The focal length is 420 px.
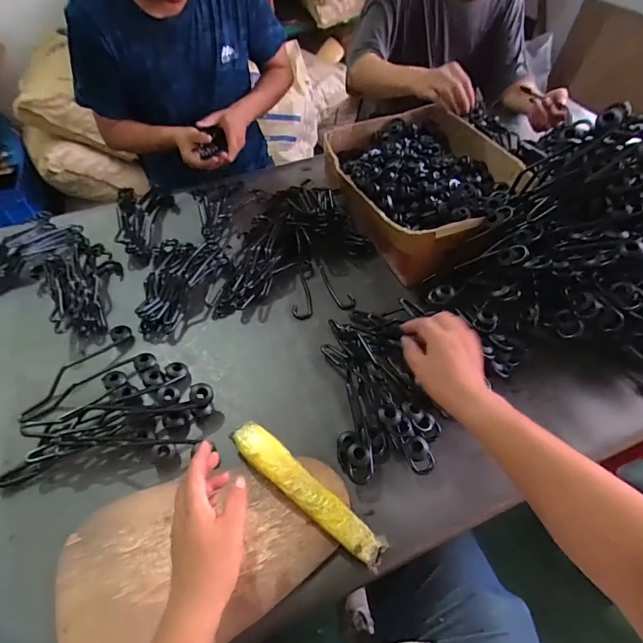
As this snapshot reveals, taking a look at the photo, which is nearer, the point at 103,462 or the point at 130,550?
the point at 130,550

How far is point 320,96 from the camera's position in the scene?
1.805 metres

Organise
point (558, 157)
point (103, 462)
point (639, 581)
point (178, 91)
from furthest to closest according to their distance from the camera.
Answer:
point (178, 91) > point (558, 157) > point (103, 462) > point (639, 581)

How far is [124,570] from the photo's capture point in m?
0.495

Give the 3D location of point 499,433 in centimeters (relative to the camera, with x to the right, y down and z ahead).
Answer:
(19.1, 12.0, 44.7)

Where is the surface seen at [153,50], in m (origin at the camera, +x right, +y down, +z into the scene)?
(-0.356, -0.575, 0.882)

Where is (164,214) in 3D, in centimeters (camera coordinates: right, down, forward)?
(-35.6, -24.3, 94.1)

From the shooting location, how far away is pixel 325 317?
2.495 ft

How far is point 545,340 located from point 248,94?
35.04 inches

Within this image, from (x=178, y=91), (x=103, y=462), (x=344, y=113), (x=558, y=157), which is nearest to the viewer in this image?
(x=103, y=462)

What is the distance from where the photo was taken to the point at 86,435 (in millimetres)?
572

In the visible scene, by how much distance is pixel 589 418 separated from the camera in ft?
2.190

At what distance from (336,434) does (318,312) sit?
248 mm

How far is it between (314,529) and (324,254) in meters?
0.492

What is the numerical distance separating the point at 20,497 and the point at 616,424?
891mm

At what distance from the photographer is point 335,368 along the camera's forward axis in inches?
27.12

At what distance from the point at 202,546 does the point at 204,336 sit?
1.305 feet

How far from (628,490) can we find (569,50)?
2257 millimetres

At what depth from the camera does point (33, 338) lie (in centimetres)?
70.8

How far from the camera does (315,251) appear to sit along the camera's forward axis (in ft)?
2.710

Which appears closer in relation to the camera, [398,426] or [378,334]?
[398,426]

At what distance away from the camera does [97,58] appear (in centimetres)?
87.8

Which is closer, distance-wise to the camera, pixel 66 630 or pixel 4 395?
pixel 66 630
